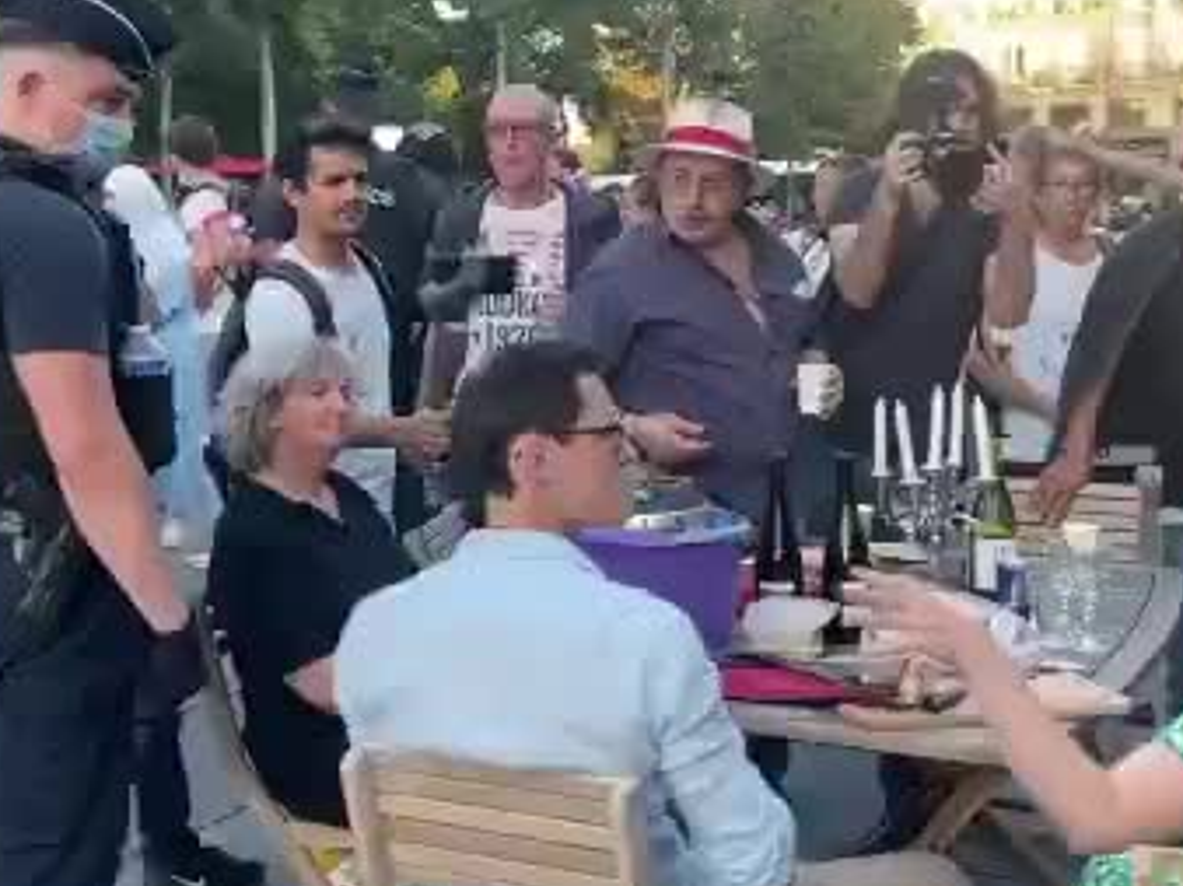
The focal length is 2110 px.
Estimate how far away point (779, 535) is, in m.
4.06
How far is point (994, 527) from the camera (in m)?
4.16
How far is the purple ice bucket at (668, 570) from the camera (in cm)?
334.4
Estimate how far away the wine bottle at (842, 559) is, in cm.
421.3
